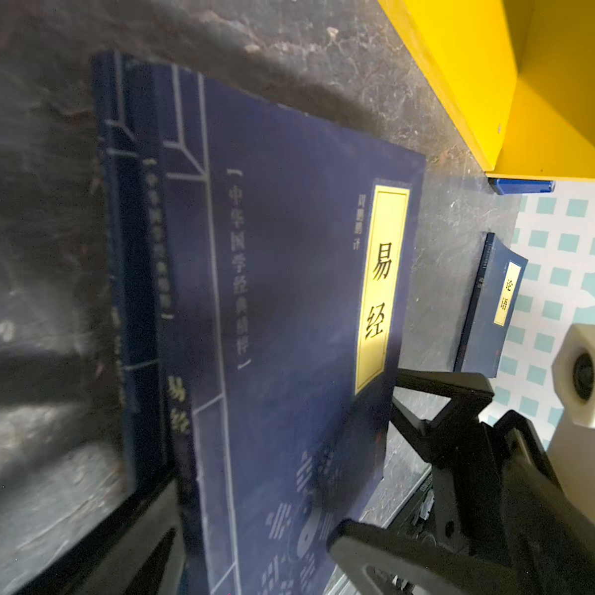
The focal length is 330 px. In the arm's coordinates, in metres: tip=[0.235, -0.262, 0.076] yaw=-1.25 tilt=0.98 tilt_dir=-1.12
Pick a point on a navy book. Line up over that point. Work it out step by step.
Navy book: pixel (283, 201)
Going straight down, the gripper lands at: (278, 435)
Offset right in the image ≈ 0.009 m
Offset up in the image ≈ 0.070 m
Image right, in the arm's axes = (cos(yaw), sin(yaw)) = (cos(-1.25), sin(-1.25)) = (0.315, -0.949)
Image up, in the arm's axes = (-sin(yaw), cos(yaw)) = (0.949, 0.315)
Move = offset right × image right + offset up × image up = 0.009 × (0.315, -0.949) + 0.070 × (0.949, 0.315) = (0.069, 0.014) m
Goal = tip + move = (0.235, -0.262) + (0.069, 0.014) = (0.304, -0.248) m
Distance to move = √(0.069² + 0.014²) = 0.070 m
Lined up already (within 0.02 m)? 0.070 ≥ 0.02, so no
